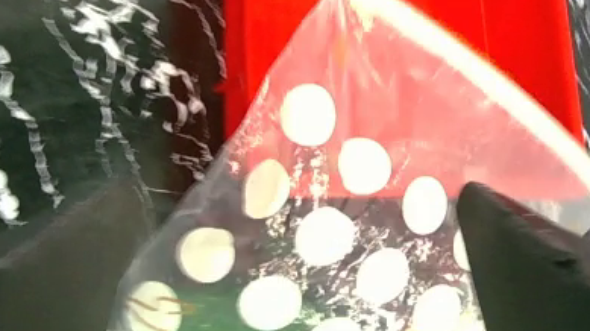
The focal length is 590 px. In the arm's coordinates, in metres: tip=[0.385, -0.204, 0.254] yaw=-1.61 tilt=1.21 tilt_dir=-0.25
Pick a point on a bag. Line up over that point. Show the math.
Bag: pixel (307, 277)
Going straight down, the gripper lands at: (100, 251)
Error right in the image ≈ 0.077 m
Error up in the image ≈ -0.014 m
Image right, in the arm's axes = (cos(yaw), sin(yaw)) = (cos(-1.61), sin(-1.61)) = (-0.039, -0.999)
Image up, in the arm's axes = (-sin(yaw), cos(yaw)) = (0.999, -0.039)
Move = error right × image right + error up × image up = 0.077 × (-0.039, -0.999) + (-0.014) × (0.999, -0.039) = (-0.017, -0.076) m
New position = tip + move = (0.385, -0.204) + (-0.017, -0.076) = (0.368, -0.280) m
Distance to move = √((-0.017)² + (-0.076)²) = 0.078 m
Lined up before moving (within 0.02 m)? 0.078 ≥ 0.02, so no
